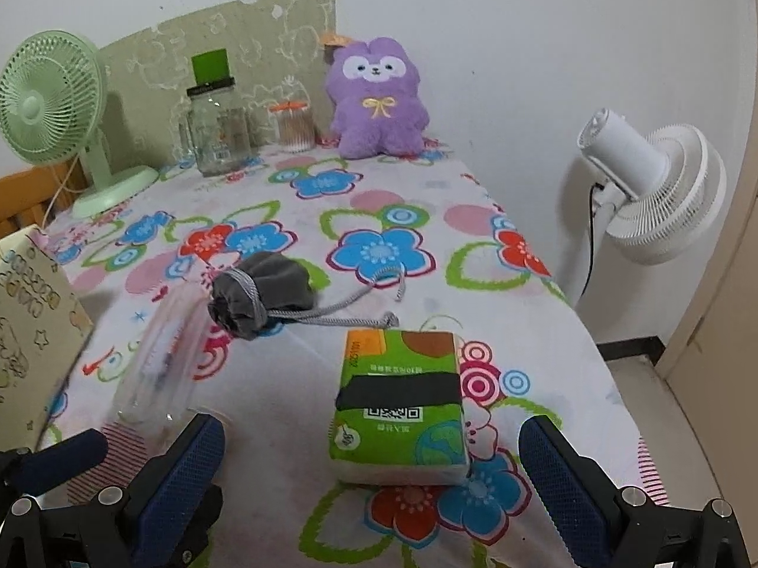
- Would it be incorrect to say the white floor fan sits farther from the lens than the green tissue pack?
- No.
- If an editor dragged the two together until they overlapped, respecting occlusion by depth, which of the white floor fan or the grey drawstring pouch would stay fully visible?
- The grey drawstring pouch.
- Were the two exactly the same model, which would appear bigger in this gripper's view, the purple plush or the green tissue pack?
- The green tissue pack.
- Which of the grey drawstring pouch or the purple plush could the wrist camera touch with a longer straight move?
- The purple plush.
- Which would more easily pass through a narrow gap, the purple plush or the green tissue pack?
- The green tissue pack.
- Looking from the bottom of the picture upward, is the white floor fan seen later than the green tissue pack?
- Yes.
